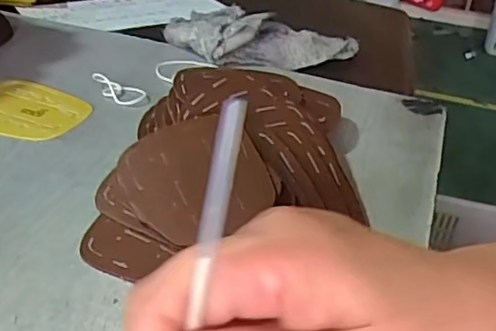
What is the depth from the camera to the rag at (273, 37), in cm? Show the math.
Opposite edges: (163, 30), (359, 45)
Real size across the line of sight ≈ 17.6 cm
Apparent size = sqrt((359 - 163)^2 + (45 - 30)^2) = 197 px
Focal length ≈ 590 px
Depth = focal length * real size / apparent size = 590 * 17.6 / 197 = 52.7 cm
